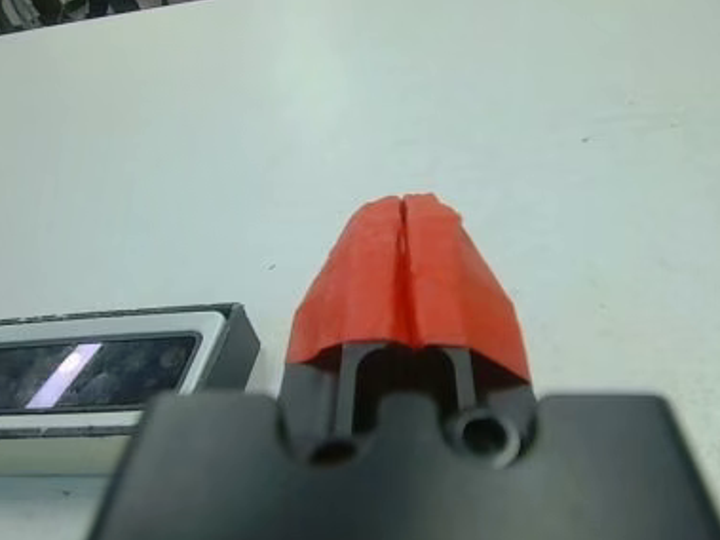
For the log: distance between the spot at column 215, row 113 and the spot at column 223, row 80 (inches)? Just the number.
2.5

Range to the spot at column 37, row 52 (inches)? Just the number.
26.1

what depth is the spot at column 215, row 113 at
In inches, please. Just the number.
15.0

